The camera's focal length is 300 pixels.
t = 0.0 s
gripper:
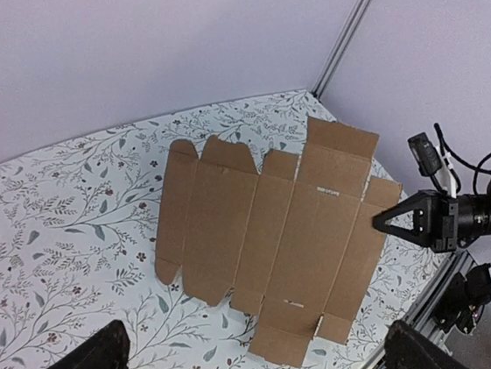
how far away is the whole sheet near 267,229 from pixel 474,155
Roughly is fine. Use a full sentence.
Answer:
The actual distance between pixel 474,155 and the whole sheet near 267,229 is close to 649 millimeters.
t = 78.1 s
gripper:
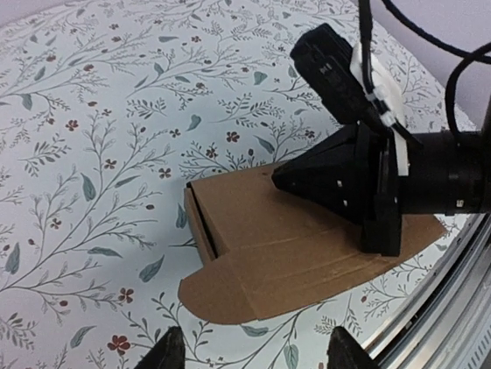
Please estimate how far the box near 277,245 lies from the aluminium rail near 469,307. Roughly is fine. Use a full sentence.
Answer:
The segment joining the box near 277,245 and the aluminium rail near 469,307 has a length of 335 millimeters.
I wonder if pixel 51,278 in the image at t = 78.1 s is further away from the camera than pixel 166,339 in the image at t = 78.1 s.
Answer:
Yes
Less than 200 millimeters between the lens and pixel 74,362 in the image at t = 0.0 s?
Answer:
Yes
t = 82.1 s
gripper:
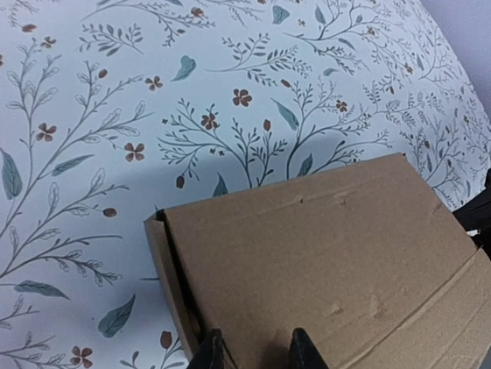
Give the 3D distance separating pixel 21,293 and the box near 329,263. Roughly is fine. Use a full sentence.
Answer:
The segment joining pixel 21,293 and the box near 329,263 has a length of 172 millimeters.
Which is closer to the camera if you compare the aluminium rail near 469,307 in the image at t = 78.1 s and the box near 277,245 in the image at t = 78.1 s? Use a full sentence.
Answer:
Comparing the aluminium rail near 469,307 in the image at t = 78.1 s and the box near 277,245 in the image at t = 78.1 s, the smaller distance from the camera belongs to the box.
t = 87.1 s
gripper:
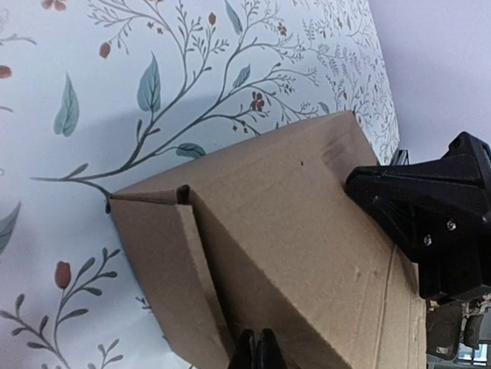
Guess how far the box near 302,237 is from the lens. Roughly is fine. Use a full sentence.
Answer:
Along the camera's viewing axis, the box near 302,237 is 111 millimeters out.
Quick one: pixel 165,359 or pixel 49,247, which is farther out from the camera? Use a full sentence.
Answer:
Comparing pixel 165,359 and pixel 49,247, the more distant object is pixel 165,359.
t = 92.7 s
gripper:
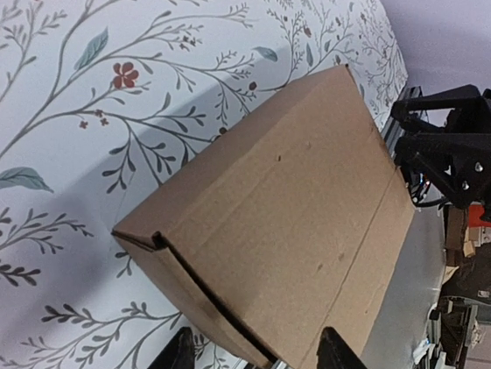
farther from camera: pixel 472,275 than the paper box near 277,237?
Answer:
Yes
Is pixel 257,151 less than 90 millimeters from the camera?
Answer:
No
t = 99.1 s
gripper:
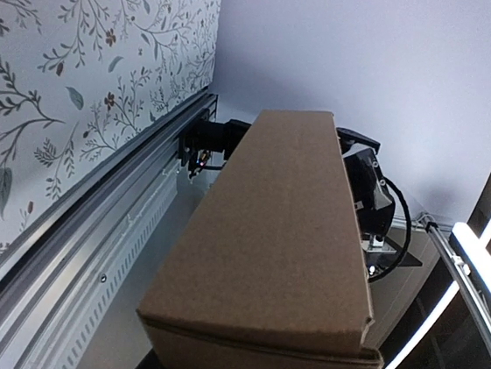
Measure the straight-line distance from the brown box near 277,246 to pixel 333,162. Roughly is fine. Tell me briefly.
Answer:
Straight-line distance, the brown box near 277,246 to pixel 333,162: 56 millimeters.
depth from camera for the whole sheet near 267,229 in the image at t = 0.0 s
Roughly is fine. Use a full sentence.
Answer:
Measured from the camera, the whole sheet near 267,229 in the image at t = 0.0 s is 392 millimeters away.
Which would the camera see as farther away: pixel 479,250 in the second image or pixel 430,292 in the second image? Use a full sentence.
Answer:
Given pixel 479,250 in the second image and pixel 430,292 in the second image, the farther one from the lens is pixel 479,250 in the second image.
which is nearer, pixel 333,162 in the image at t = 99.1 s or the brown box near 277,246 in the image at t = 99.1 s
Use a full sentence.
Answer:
For pixel 333,162 in the image at t = 99.1 s versus the brown box near 277,246 in the image at t = 99.1 s, closer to the camera is the brown box near 277,246 in the image at t = 99.1 s.
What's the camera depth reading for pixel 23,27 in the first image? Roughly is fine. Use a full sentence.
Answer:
Measured from the camera, pixel 23,27 in the first image is 356 millimeters away.
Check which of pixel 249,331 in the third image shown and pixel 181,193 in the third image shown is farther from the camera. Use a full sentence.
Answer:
Of the two, pixel 249,331 in the third image shown and pixel 181,193 in the third image shown, the farther is pixel 181,193 in the third image shown.
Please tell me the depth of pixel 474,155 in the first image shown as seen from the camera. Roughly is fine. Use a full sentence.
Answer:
The distance between the lens and pixel 474,155 in the first image shown is 639 millimeters.
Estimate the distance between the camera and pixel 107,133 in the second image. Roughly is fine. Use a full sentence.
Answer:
Relative to the camera, pixel 107,133 in the second image sits at a depth of 320 millimeters.
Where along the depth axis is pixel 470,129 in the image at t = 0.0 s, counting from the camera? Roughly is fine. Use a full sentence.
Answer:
Relative to the camera, pixel 470,129 in the image at t = 0.0 s sits at a depth of 630 millimeters.
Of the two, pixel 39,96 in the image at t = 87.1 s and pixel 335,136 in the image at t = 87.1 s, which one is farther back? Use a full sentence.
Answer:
Between pixel 39,96 in the image at t = 87.1 s and pixel 335,136 in the image at t = 87.1 s, the greater distance from the camera belongs to pixel 335,136 in the image at t = 87.1 s.
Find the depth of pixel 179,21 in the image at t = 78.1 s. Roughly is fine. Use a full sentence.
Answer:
From the lens, pixel 179,21 in the image at t = 78.1 s is about 450 millimeters away.
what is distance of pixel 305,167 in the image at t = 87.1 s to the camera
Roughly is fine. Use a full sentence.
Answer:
From where the picture was taken, pixel 305,167 in the image at t = 87.1 s is about 139 millimeters away.
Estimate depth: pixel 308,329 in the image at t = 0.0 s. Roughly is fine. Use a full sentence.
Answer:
The camera is separated from pixel 308,329 in the image at t = 0.0 s by 394 millimeters.
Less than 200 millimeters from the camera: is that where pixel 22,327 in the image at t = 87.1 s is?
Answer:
Yes
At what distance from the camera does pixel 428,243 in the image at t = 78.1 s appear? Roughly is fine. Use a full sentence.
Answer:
From the lens, pixel 428,243 in the image at t = 78.1 s is about 201 millimeters away.
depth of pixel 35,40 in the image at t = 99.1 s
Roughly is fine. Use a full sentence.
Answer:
From the lens, pixel 35,40 in the image at t = 99.1 s is about 150 millimeters away.
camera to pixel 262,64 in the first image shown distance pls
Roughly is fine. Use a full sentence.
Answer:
Looking through the camera, pixel 262,64 in the first image shown is about 780 millimeters away.
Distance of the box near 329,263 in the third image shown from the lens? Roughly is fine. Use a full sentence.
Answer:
The range from the camera to the box near 329,263 in the third image shown is 122 millimeters.
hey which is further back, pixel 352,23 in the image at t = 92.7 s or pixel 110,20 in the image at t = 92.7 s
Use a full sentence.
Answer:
From the camera's viewpoint, the farther of pixel 352,23 in the image at t = 92.7 s and pixel 110,20 in the image at t = 92.7 s is pixel 352,23 in the image at t = 92.7 s.
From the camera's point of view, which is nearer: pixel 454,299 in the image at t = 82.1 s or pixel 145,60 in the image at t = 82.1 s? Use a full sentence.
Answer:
Of pixel 454,299 in the image at t = 82.1 s and pixel 145,60 in the image at t = 82.1 s, the shallower in depth is pixel 454,299 in the image at t = 82.1 s.
